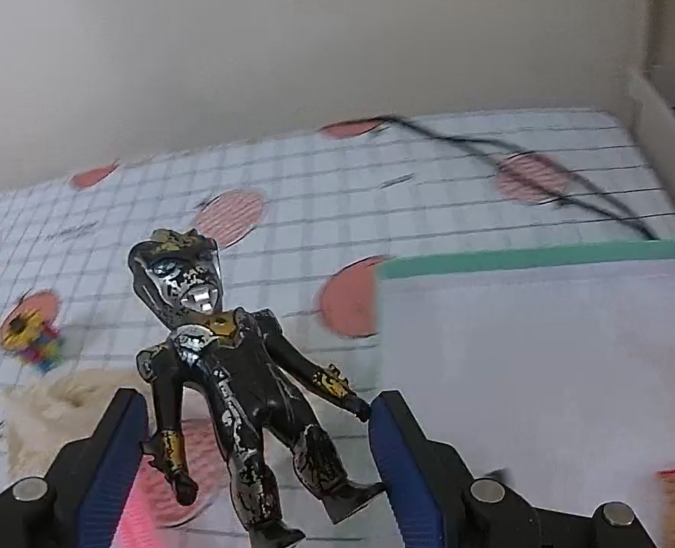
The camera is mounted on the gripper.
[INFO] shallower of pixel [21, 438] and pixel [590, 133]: Pixel [21, 438].
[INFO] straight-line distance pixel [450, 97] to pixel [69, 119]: 47cm.
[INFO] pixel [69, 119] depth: 52cm.
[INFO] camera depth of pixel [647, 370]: 24cm.
